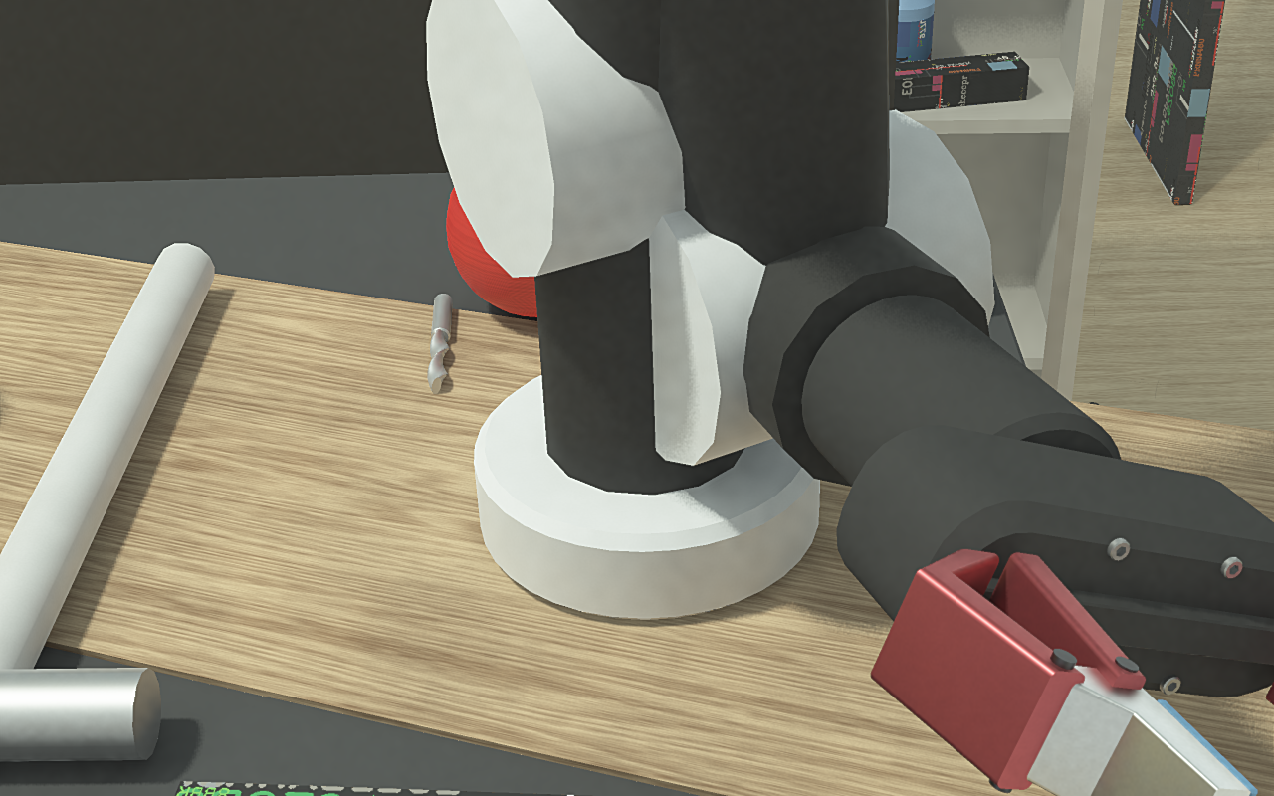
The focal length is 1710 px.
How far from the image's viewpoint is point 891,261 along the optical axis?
0.470 meters

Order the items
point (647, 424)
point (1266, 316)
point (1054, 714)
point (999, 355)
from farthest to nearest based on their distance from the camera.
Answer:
point (1266, 316) > point (647, 424) > point (999, 355) > point (1054, 714)

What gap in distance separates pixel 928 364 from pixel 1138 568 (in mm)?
85

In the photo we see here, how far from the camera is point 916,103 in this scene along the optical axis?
1.748 m

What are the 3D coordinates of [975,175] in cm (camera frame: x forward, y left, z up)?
(194.1, -38.6, 25.3)

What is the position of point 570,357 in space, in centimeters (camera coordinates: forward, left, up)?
(53.3, 2.1, 1.3)

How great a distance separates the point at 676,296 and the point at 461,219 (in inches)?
8.34

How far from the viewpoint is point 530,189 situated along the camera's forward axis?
47.7cm

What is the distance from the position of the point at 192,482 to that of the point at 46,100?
0.604m

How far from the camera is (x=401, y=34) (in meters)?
1.109

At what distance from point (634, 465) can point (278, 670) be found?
0.426 ft

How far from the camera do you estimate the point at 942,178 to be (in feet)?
1.692

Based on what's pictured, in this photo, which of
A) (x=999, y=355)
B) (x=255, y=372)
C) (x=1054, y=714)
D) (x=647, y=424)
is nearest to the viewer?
(x=1054, y=714)

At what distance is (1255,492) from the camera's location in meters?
0.600

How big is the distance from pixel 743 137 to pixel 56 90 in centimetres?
80.1

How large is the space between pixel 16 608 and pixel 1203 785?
377mm

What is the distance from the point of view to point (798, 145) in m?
0.460

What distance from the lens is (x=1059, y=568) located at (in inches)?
14.32

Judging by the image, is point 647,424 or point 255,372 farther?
point 255,372

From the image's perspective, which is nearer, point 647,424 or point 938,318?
point 938,318

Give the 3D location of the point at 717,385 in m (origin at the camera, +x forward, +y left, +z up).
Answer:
(0.488, -0.023, 0.004)

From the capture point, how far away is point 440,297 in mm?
720

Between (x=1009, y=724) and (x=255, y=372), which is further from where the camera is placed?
(x=255, y=372)
